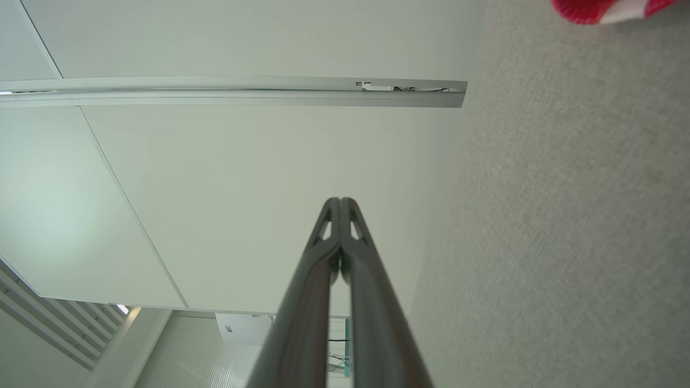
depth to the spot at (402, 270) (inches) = 41
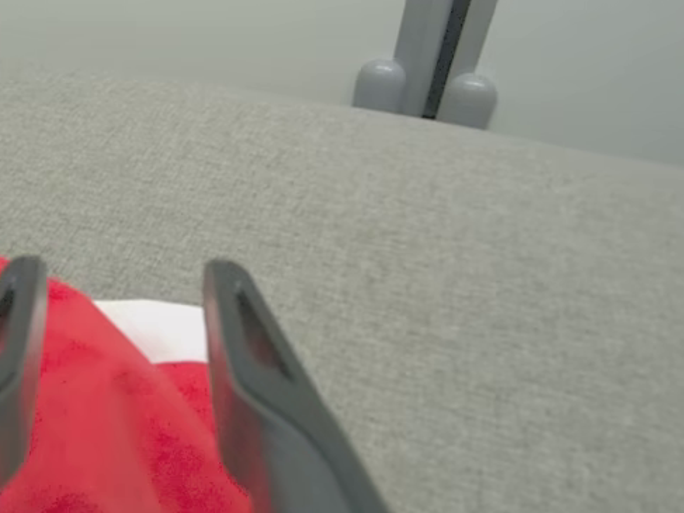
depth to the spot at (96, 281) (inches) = 9
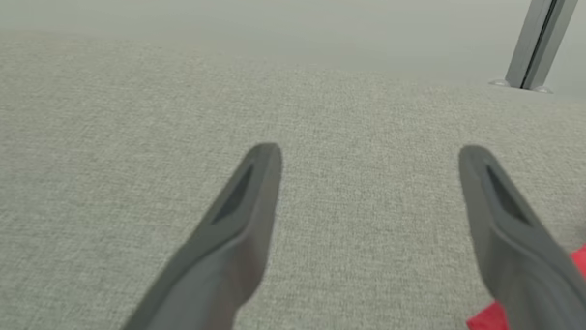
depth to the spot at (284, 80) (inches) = 15
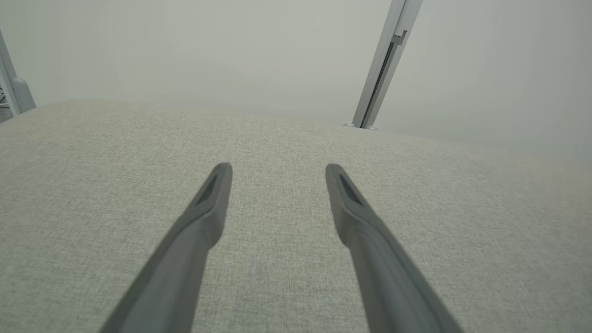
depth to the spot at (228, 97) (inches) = 28
